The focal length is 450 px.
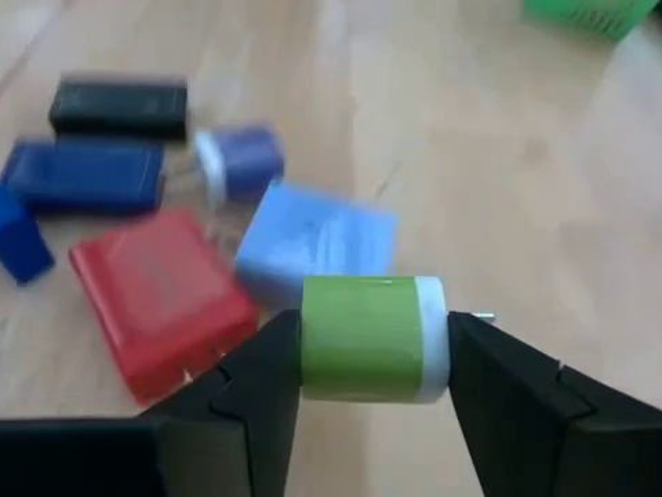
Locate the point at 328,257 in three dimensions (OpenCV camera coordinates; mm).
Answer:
(-1, 3, 164)

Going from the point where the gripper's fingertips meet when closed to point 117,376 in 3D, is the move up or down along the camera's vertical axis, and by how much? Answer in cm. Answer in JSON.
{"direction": "down", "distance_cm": 2.5}

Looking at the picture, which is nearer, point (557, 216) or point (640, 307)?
point (640, 307)

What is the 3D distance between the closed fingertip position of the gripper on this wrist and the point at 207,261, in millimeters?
72

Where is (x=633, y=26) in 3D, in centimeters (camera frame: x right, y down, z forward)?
(25.4, -18.6, 37.4)

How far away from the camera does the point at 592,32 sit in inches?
15.28

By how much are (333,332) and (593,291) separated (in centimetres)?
16.7

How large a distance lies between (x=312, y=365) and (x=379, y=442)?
75 mm

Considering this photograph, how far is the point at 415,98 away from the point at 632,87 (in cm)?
18.6

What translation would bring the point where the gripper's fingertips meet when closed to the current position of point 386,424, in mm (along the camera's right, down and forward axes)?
(10, 43, 48)

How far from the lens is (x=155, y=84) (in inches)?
8.95

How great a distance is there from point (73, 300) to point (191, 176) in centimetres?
7.2

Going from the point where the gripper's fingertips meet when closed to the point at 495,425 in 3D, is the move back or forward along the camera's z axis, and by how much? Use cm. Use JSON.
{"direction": "back", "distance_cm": 3.2}

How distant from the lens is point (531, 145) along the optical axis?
272 millimetres

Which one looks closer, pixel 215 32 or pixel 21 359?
pixel 21 359

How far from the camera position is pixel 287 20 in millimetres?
322

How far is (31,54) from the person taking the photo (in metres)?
0.255

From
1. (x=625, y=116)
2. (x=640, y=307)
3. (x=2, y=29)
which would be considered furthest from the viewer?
(x=625, y=116)

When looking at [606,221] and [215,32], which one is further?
[215,32]

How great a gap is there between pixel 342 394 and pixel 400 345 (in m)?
0.017

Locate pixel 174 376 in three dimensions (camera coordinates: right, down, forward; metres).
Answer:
(-0.050, 0.041, 0.141)

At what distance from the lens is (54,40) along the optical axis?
266 mm

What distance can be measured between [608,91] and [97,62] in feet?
1.146

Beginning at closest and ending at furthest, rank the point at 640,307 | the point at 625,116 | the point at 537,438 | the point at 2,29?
the point at 537,438, the point at 640,307, the point at 2,29, the point at 625,116

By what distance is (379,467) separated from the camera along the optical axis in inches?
5.83

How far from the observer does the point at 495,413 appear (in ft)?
0.254

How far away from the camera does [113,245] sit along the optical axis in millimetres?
154
